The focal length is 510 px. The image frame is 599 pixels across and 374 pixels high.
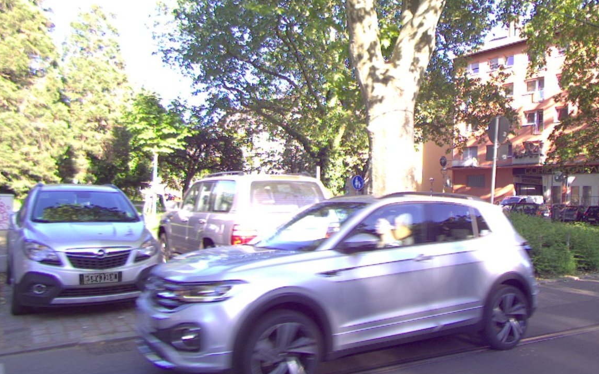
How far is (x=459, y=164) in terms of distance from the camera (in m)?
51.0

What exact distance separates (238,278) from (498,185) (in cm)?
4819

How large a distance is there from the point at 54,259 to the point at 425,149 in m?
56.3

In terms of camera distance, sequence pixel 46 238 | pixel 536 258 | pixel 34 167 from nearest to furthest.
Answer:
pixel 536 258
pixel 46 238
pixel 34 167

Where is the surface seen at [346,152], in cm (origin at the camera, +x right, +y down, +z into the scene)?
(379, -267, 4081)

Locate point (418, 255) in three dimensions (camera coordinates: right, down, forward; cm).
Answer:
(107, 59, 447)

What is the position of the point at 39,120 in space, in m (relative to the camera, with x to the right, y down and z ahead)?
(-16.11, -3.97, 34.87)

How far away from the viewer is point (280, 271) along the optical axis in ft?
13.1

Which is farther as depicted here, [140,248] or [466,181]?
[466,181]

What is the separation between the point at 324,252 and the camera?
4.24 meters

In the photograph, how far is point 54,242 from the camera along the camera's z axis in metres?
6.66

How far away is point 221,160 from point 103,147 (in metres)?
10.3

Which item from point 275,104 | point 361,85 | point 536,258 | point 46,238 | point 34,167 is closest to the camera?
point 536,258

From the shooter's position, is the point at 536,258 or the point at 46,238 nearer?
the point at 536,258

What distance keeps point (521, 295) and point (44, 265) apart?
217 inches

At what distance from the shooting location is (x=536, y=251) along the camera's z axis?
538 centimetres

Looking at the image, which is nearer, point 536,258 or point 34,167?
point 536,258

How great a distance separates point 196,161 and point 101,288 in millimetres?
37008

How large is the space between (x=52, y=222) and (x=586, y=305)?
7495mm

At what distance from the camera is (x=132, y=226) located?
7400mm

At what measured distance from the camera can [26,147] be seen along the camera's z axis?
1355 inches

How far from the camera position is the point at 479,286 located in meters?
4.81

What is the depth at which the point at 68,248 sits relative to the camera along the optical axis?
6.59 metres
